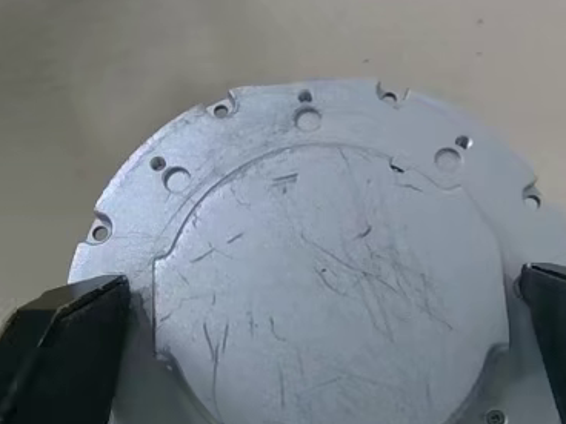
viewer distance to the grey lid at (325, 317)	3.6 in
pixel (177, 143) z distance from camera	4.2 in
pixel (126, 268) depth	3.9 in
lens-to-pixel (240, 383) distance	3.5 in
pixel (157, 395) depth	3.6 in
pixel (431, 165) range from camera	4.1 in
